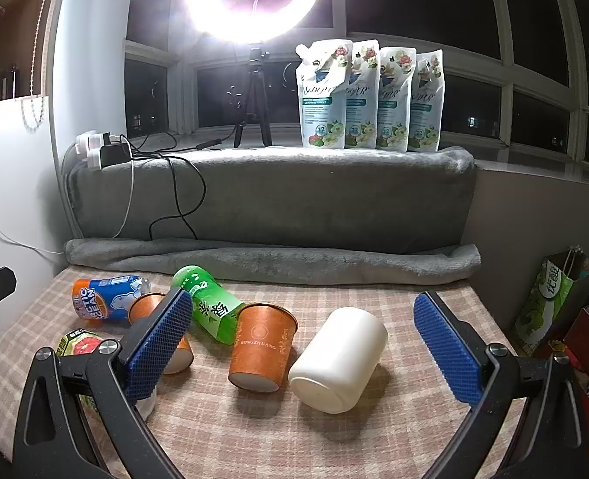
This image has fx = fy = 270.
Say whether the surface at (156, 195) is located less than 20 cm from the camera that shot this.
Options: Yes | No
No
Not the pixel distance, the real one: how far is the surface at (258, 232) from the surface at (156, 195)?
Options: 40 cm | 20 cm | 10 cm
20 cm
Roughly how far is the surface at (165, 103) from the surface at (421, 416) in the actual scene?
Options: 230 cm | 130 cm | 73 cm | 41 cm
130 cm
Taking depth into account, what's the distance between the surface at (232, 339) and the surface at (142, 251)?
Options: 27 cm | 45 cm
27 cm
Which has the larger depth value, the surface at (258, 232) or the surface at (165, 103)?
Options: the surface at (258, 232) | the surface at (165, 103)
the surface at (165, 103)
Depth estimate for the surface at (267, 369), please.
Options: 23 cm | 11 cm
23 cm
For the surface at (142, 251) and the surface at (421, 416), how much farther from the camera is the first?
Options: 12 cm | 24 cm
24 cm
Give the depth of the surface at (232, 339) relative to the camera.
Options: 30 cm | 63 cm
30 cm
